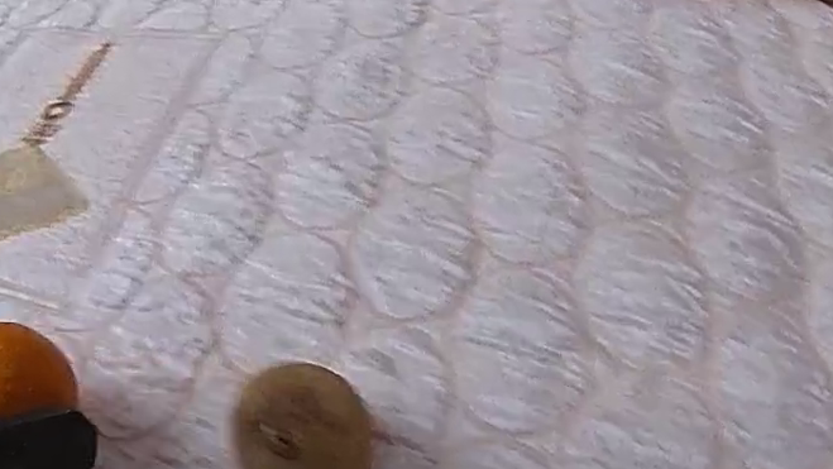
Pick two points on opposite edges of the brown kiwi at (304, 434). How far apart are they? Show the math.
Physical span ~ 2.7 cm
Opposite edges: (234, 410), (370, 457)
Span in the image = sqrt((370 - 234)**2 + (457 - 410)**2) = 144 px
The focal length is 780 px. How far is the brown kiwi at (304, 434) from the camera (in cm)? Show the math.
Distance = focal length * physical span / span in the image = 780 * 2.7 / 144 = 14.6 cm
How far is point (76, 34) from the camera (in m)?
0.280
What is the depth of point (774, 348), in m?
0.164
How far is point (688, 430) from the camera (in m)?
0.153
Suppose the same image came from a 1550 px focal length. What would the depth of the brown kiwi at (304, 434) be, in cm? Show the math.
Distance = focal length * physical span / span in the image = 1550 * 2.7 / 144 = 29.1 cm
